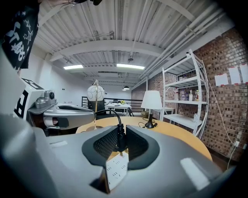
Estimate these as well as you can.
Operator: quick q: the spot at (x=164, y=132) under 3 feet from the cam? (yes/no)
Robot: yes
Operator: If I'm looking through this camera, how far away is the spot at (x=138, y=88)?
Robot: 15.3 feet
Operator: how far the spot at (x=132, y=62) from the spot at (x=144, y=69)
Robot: 2.6 feet
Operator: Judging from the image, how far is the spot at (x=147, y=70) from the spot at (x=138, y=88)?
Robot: 6.9 feet
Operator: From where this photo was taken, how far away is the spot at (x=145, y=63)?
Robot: 8.3 feet
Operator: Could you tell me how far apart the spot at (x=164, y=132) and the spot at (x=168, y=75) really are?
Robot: 6.9 feet
